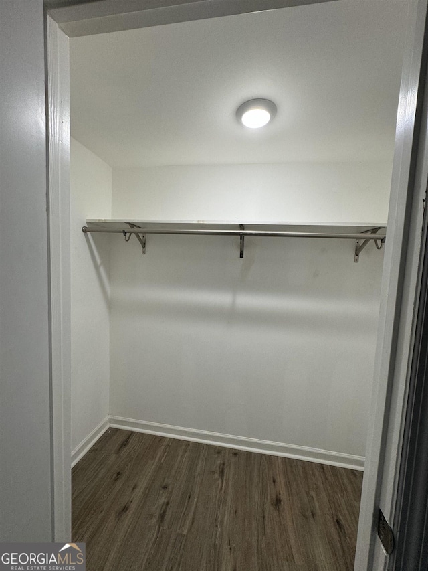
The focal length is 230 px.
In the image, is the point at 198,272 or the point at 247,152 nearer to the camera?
the point at 247,152

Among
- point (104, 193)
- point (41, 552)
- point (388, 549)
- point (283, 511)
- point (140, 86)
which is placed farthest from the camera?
point (104, 193)

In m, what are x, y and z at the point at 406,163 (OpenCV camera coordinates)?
(0.38, -0.24, 0.45)

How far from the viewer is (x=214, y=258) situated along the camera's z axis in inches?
73.8

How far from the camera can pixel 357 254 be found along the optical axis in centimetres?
166

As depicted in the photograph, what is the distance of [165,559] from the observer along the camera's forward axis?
46.0 inches

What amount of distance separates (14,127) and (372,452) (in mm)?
1021

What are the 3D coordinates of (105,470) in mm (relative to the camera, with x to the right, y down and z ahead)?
(-792, 1353, 1677)

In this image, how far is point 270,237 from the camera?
179cm

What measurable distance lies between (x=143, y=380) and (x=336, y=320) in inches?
67.4

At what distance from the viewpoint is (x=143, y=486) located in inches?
61.1

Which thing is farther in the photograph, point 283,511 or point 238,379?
point 238,379

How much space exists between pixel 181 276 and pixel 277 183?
3.48ft

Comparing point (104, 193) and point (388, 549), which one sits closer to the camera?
point (388, 549)

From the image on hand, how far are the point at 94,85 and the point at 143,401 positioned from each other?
2.23 m

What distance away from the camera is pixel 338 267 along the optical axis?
1.73 m

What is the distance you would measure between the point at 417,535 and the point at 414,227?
1.73 feet

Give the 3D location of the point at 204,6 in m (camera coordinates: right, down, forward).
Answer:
(-0.02, -0.65, 0.53)

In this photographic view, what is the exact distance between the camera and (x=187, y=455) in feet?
6.01

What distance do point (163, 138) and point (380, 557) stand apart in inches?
76.4

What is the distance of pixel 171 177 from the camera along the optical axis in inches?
74.6

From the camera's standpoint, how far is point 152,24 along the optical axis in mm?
578

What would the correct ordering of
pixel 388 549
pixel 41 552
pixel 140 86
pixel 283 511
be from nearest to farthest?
pixel 388 549
pixel 41 552
pixel 140 86
pixel 283 511
